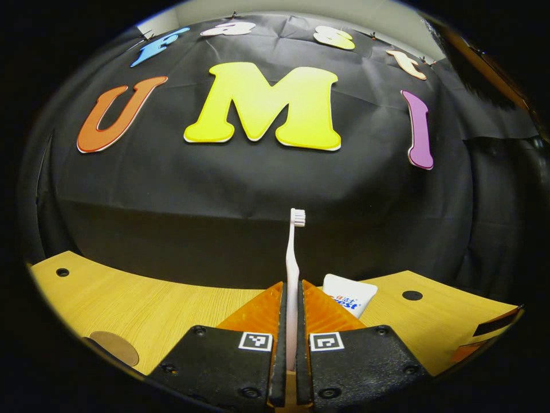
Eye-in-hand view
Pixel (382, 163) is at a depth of 0.386 m.
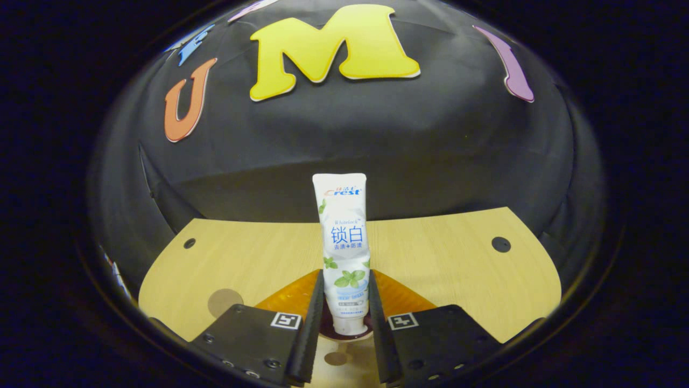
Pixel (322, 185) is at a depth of 0.131 m.
